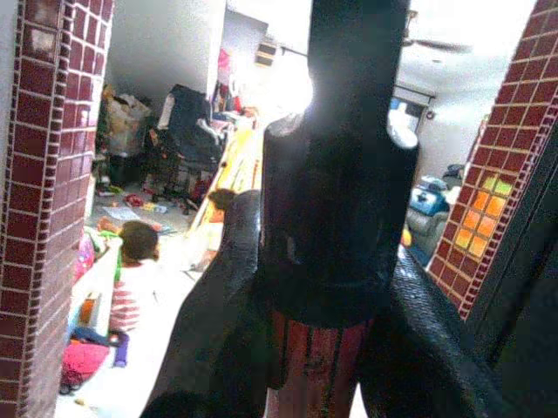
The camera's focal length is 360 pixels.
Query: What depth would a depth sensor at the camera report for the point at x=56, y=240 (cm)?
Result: From the lens, the point at x=56, y=240 is about 64.6 centimeters away.
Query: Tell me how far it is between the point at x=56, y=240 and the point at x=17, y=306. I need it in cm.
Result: The direct distance between the point at x=56, y=240 and the point at x=17, y=306 works out to 13.5 centimeters.
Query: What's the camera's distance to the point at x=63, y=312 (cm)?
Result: The distance between the camera and the point at x=63, y=312 comes out to 79.4 centimeters.
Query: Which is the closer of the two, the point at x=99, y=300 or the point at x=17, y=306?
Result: Between the point at x=99, y=300 and the point at x=17, y=306, the one more in the foreground is the point at x=17, y=306.
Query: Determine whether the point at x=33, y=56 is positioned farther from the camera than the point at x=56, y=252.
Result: Nope
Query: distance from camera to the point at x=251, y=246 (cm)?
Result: The distance between the camera and the point at x=251, y=246 comes out to 7.1 centimeters.
